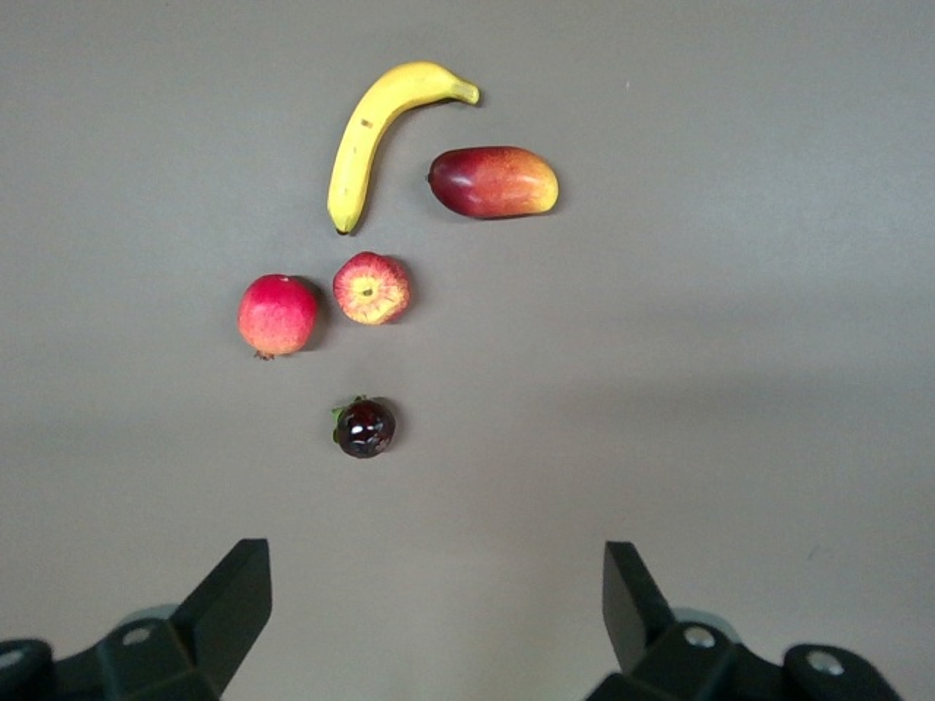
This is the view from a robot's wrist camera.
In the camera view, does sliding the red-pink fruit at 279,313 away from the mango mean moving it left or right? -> Left
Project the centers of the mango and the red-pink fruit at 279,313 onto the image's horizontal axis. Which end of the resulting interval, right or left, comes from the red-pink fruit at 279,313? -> Left
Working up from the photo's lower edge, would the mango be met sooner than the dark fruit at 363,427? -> No
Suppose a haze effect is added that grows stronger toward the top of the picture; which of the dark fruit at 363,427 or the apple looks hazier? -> The apple
